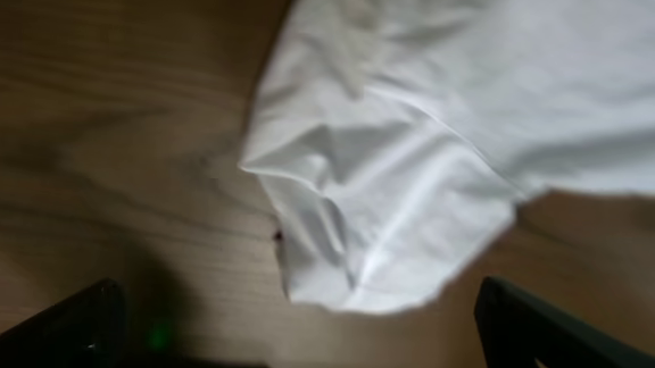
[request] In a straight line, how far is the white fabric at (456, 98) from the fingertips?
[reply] Close to 17.3 centimeters.
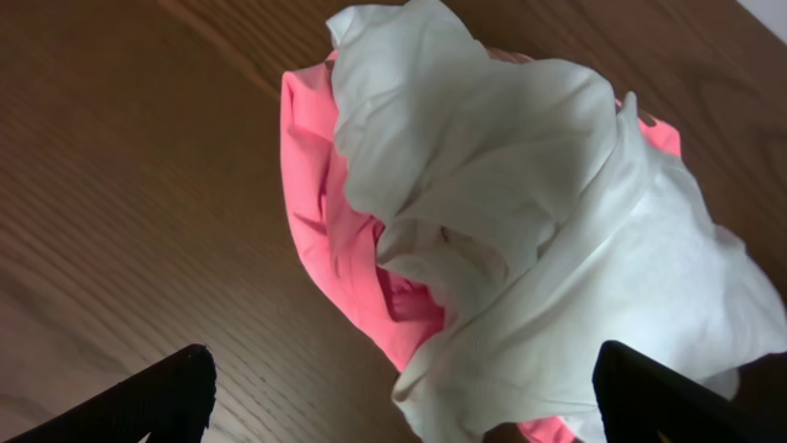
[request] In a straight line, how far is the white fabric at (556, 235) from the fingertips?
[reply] Close to 14.6 centimeters.
